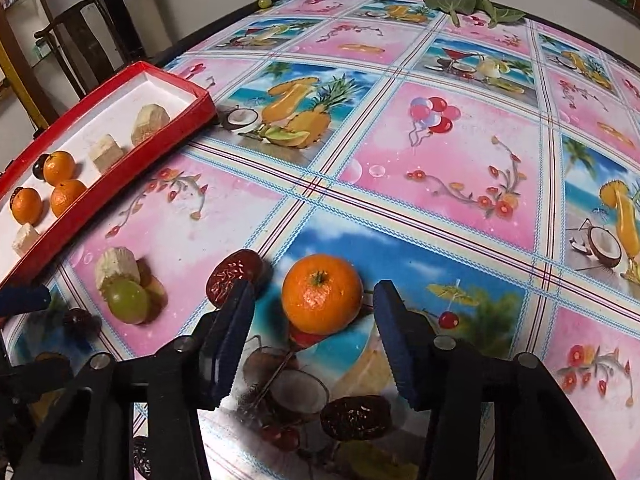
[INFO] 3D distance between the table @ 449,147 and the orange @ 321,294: 5 inches.
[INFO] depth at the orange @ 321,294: 4 inches.
